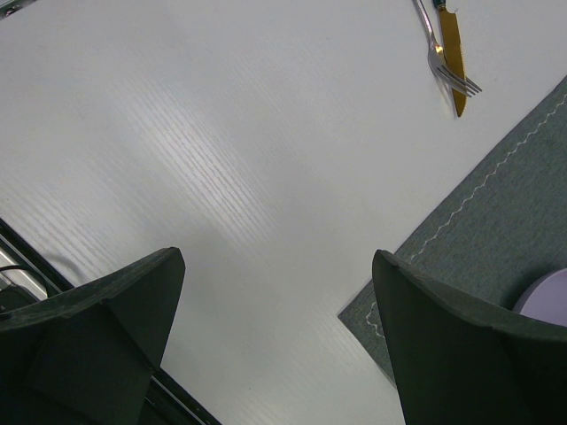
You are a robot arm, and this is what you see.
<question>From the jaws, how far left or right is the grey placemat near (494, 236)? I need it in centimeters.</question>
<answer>Right: 24.4 centimeters</answer>
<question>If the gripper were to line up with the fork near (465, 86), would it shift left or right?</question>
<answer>Right</answer>
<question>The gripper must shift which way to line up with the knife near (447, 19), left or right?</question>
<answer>Right</answer>
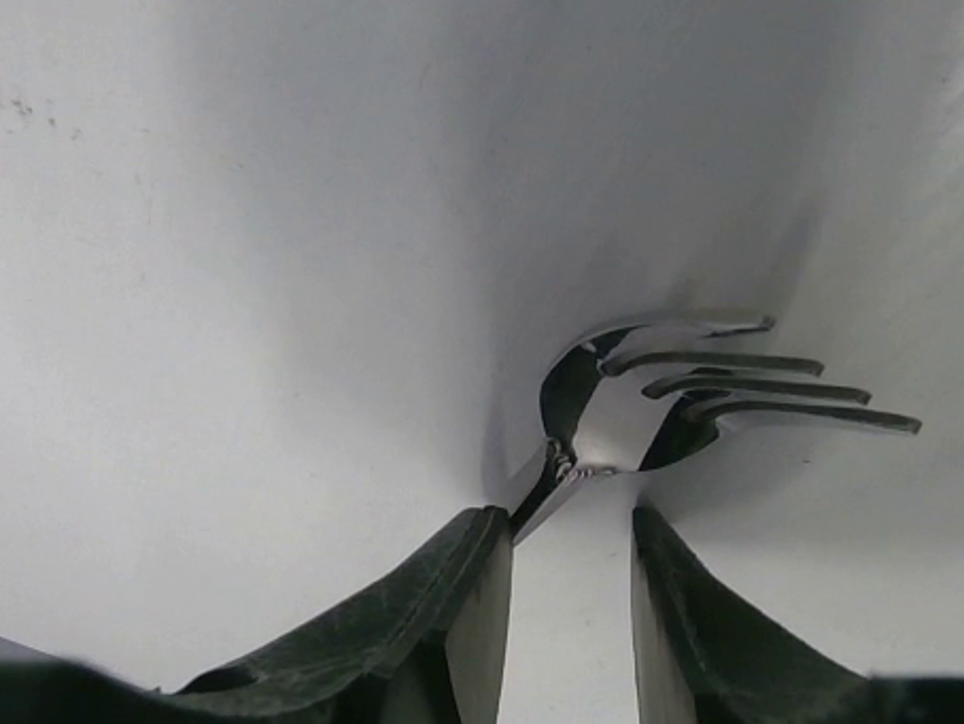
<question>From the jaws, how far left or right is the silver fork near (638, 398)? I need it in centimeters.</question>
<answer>Right: 1.1 centimeters</answer>
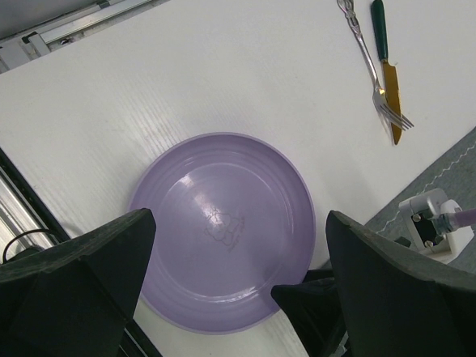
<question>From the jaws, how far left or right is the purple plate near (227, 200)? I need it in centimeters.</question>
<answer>Left: 1.9 centimeters</answer>
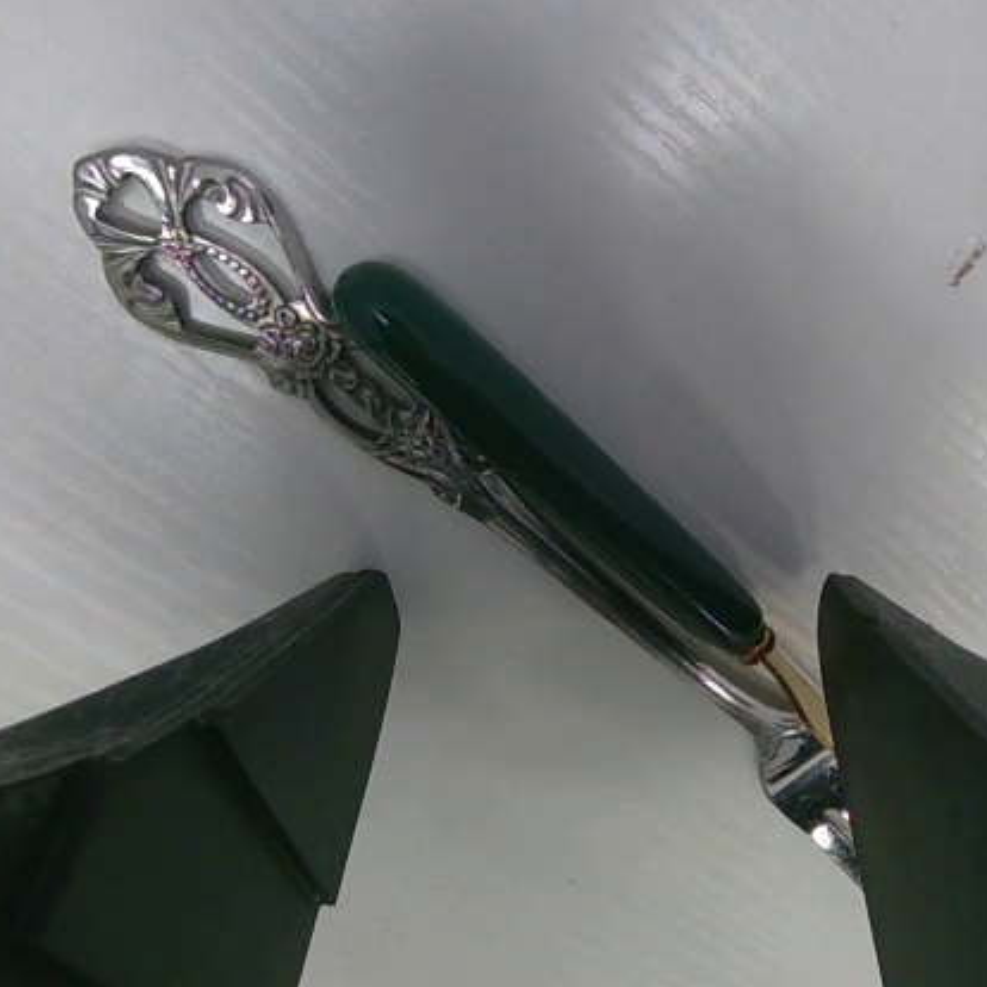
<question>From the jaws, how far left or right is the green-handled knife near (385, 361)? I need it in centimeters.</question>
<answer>Left: 2.9 centimeters</answer>
